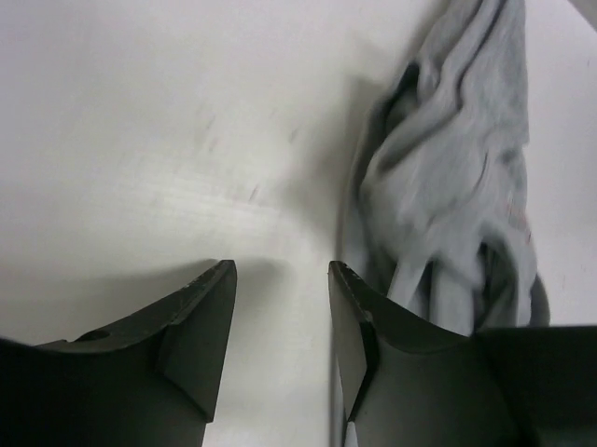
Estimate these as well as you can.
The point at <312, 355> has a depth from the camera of 18.0 cm.
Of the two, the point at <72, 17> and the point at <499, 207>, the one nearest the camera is the point at <72, 17>.
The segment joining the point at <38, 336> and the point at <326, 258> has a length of 12.1 cm.
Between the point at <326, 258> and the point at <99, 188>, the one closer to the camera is the point at <99, 188>.
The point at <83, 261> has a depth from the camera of 12.6 cm.
